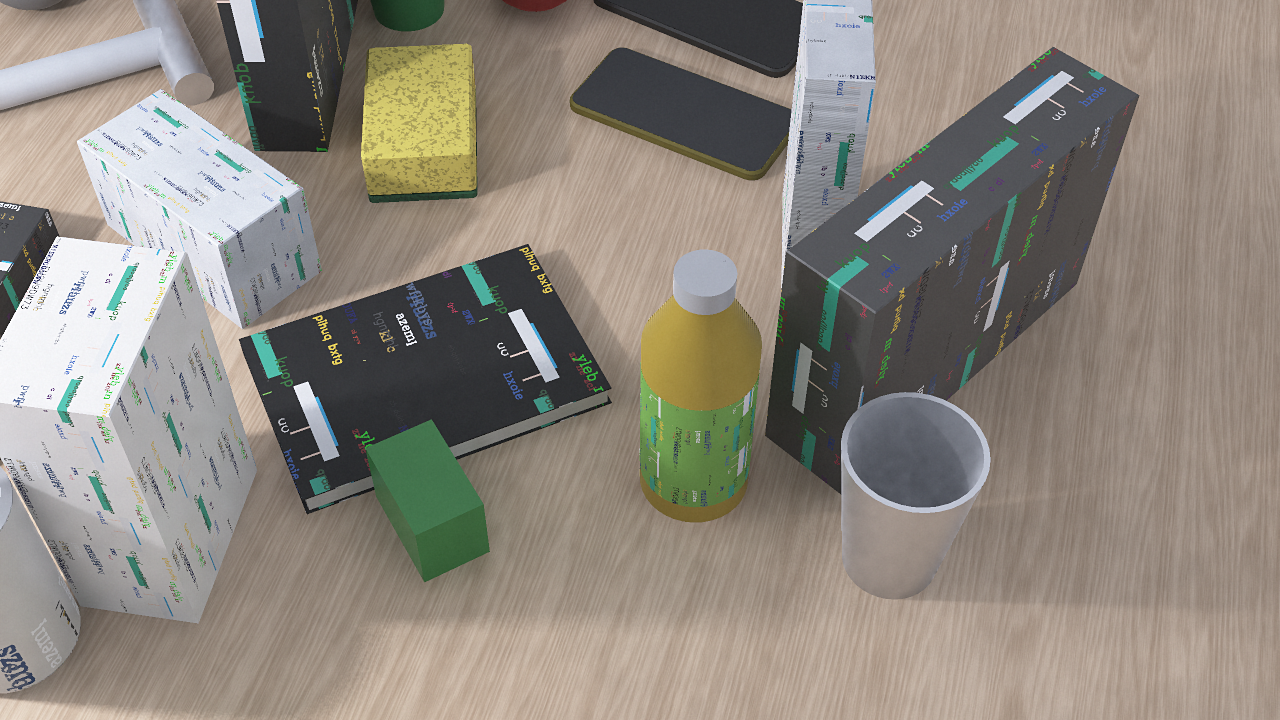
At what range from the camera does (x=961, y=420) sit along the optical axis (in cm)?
76.6

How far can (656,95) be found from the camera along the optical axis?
1046mm

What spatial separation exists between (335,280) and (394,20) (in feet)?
0.78

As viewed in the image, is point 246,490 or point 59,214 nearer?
point 246,490

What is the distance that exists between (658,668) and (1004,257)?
282 millimetres

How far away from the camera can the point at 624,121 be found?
103.0 centimetres

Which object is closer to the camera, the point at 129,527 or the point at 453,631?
the point at 129,527

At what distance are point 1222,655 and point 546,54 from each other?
1.943 feet

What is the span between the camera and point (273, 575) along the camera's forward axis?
2.682ft

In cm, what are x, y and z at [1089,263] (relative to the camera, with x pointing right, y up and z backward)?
(27.9, 6.0, -96.2)

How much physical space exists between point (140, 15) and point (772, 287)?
0.49 meters

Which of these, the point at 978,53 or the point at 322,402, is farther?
the point at 978,53

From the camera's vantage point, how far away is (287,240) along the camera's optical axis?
35.93 inches

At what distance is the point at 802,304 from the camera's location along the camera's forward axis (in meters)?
0.77

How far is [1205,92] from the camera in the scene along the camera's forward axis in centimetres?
106.4

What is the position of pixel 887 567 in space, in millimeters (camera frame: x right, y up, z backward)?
(125, -104, -781)

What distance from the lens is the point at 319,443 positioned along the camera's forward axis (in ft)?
2.80
